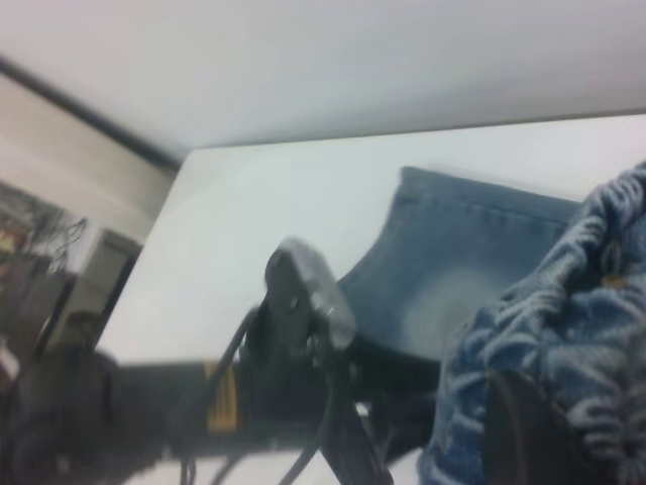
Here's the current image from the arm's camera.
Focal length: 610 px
Query: Find the depth of point (x=194, y=354).
a. 36.1 cm
b. 16.7 cm
c. 78.1 cm
Result: c.
Query: Farther one, point (x=302, y=187) or point (x=262, y=41)?
a. point (x=302, y=187)
b. point (x=262, y=41)
Result: a.
Query: between point (x=193, y=306) and point (x=421, y=251) which is further from camera
a. point (x=421, y=251)
b. point (x=193, y=306)
Result: b.
Query: What distance separates point (x=528, y=114) from point (x=388, y=168)?
a. 61.2 cm
b. 29.5 cm
c. 14.3 cm
Result: c.
